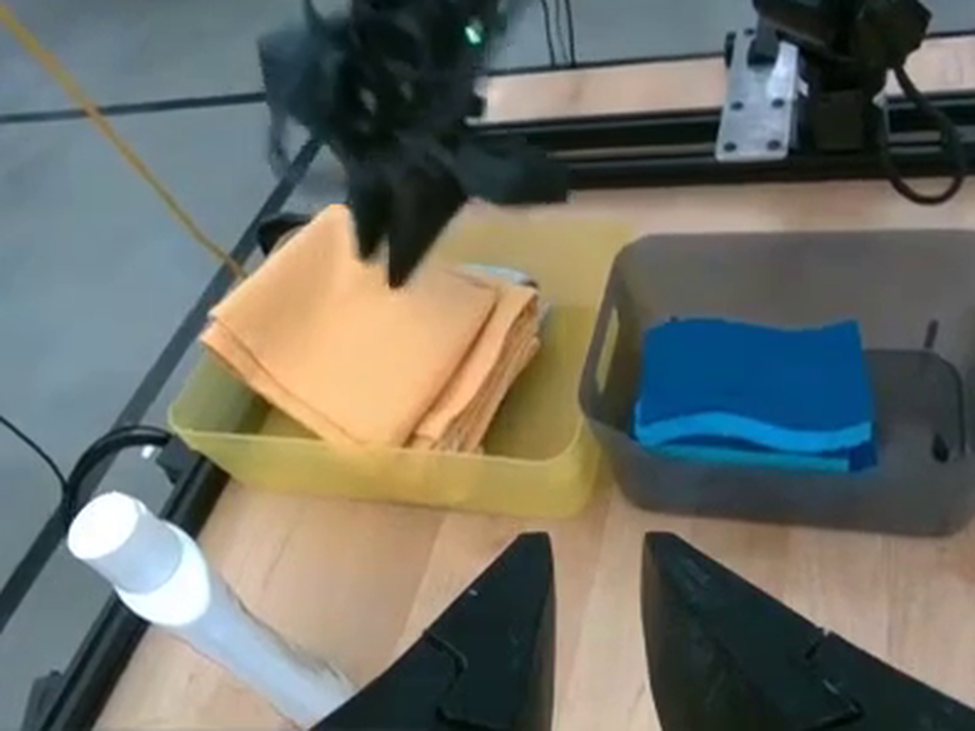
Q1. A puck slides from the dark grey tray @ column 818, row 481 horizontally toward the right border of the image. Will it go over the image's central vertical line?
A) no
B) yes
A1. A

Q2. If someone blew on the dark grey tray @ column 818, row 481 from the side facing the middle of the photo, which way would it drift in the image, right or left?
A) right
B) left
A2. A

